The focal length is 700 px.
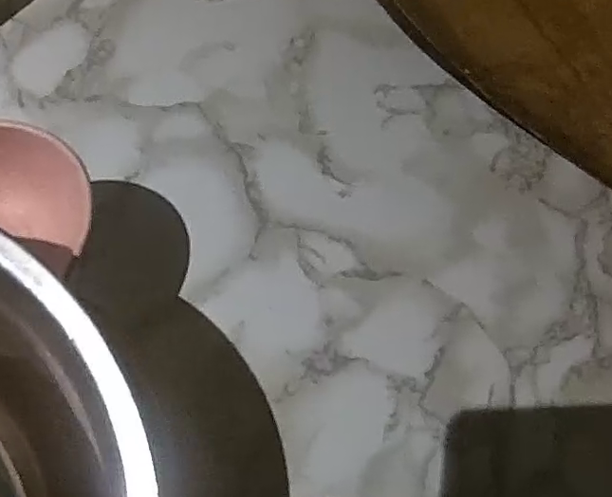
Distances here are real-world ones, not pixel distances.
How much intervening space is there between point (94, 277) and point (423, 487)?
146 millimetres

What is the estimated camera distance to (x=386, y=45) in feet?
1.098

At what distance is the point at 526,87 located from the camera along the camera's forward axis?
0.956 feet

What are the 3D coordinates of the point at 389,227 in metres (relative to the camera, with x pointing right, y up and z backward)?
(0.034, 0.009, -0.285)

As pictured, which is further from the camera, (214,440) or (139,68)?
(139,68)

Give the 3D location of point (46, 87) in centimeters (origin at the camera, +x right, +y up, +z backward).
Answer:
(-11.6, 7.7, -30.5)

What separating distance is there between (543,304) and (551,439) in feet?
0.179

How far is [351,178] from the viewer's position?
0.966ft

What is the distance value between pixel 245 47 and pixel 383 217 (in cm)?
10.7

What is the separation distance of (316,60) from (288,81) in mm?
20

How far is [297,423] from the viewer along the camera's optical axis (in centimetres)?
24.4

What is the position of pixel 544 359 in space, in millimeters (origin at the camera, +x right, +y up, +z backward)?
(95, -40, -266)

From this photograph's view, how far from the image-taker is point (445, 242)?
0.285 metres

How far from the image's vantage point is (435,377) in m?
0.258

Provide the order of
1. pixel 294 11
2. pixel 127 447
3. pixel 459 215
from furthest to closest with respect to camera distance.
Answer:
pixel 294 11 → pixel 459 215 → pixel 127 447

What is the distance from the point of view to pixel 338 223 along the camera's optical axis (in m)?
0.284

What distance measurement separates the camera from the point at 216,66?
1.043 ft

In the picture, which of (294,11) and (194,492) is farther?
(294,11)

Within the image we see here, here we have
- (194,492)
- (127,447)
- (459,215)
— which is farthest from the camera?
(459,215)

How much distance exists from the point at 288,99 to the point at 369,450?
0.157 metres

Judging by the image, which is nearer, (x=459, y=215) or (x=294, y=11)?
(x=459, y=215)

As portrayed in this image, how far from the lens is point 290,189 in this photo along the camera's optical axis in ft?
0.950

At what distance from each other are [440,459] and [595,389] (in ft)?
0.243
